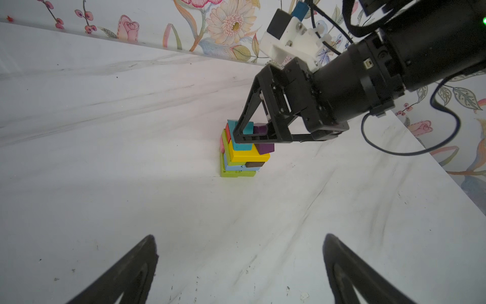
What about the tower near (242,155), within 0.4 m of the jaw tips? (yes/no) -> Yes.
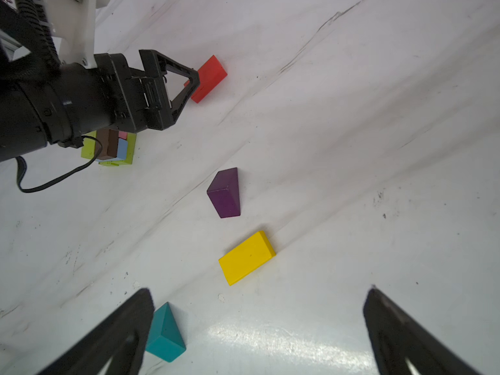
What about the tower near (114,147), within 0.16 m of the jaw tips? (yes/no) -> No.
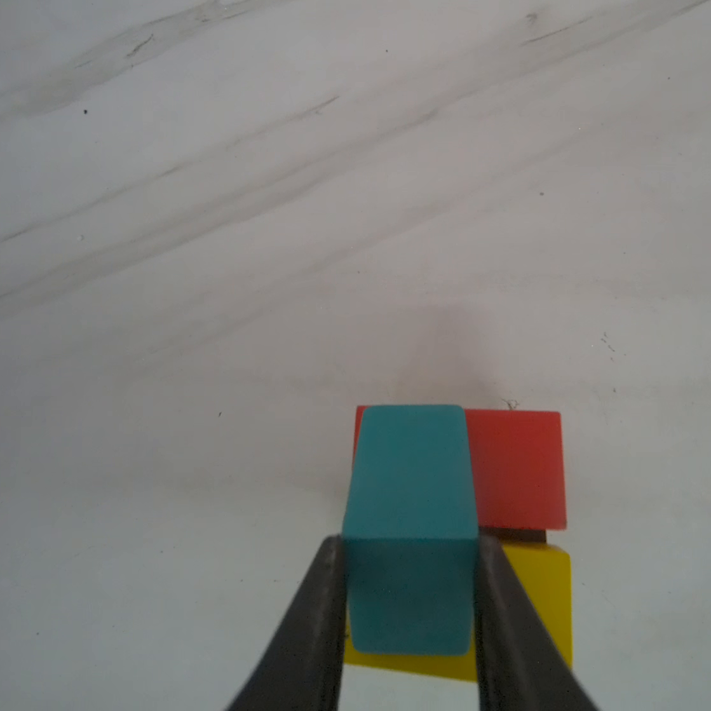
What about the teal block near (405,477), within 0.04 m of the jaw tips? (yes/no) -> Yes.
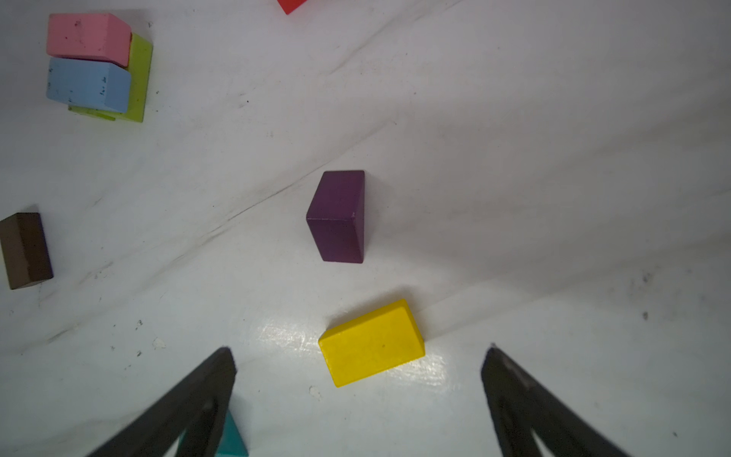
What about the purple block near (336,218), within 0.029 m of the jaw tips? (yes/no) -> No.
